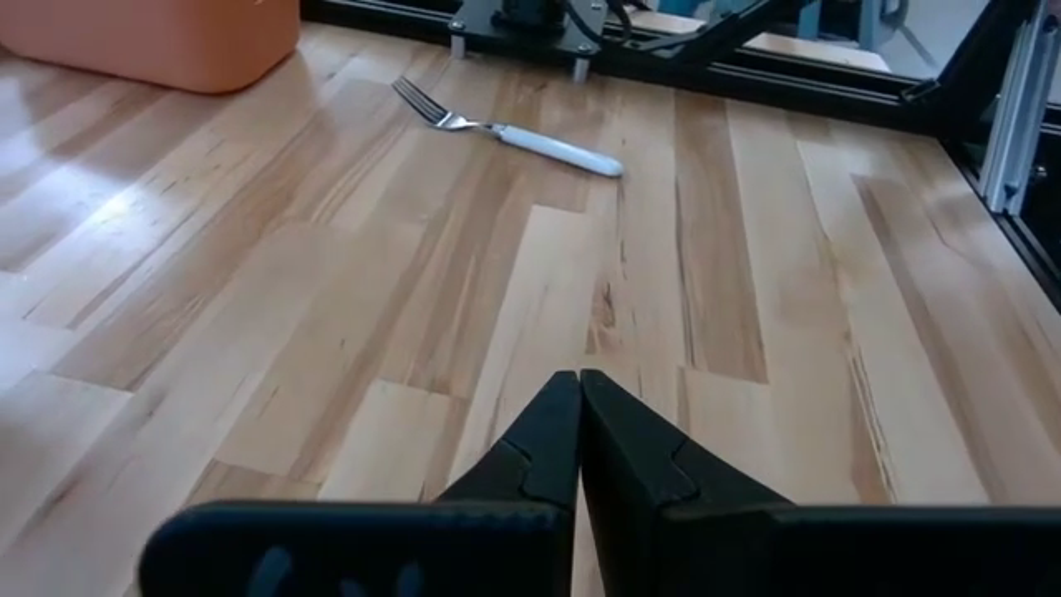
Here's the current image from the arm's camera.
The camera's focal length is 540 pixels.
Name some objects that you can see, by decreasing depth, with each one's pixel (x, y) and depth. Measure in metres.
fork with white handle: [435, 115], 0.384 m
orange plastic bin: [191, 45], 0.340 m

